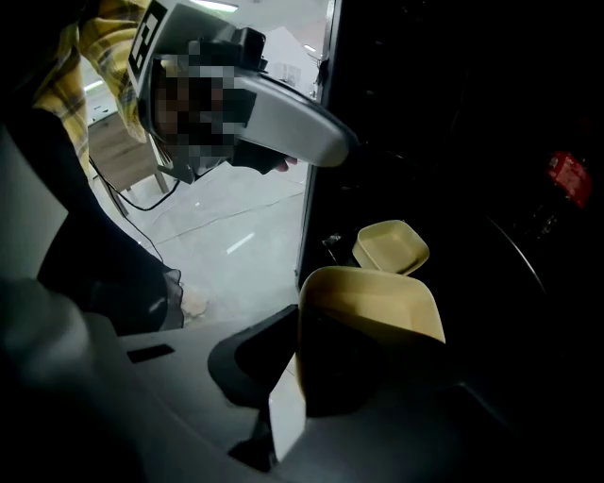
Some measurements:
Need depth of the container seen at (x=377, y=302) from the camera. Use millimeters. 142mm
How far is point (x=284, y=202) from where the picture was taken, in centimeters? 70.7cm
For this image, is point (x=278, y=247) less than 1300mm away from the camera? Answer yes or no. Yes
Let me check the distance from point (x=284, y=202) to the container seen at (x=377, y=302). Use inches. 25.4in
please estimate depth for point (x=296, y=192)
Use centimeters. 76.7cm
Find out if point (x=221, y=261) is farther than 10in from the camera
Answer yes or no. Yes
